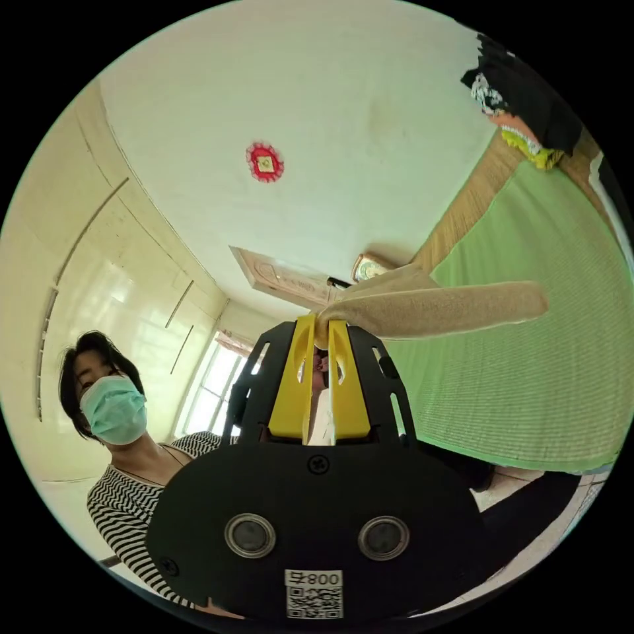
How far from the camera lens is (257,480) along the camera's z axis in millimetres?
40

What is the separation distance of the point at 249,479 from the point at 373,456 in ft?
0.12

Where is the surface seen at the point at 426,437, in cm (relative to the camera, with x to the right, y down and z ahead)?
(32.7, 34.0, 43.7)

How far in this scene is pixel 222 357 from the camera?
3270 millimetres

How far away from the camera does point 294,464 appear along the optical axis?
4.5 cm

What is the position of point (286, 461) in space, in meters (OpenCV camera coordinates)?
(-0.009, 0.040, 0.045)

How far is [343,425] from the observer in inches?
2.42

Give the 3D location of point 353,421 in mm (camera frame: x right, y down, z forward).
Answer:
(13, 36, 63)

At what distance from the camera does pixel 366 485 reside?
1.55 inches

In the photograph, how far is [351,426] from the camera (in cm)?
6.1

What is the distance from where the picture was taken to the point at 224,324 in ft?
10.92

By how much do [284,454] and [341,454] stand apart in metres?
0.02

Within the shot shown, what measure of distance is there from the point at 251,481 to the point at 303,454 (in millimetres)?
18

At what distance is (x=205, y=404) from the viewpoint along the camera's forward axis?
300.1 centimetres

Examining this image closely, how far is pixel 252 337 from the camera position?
327.3 cm
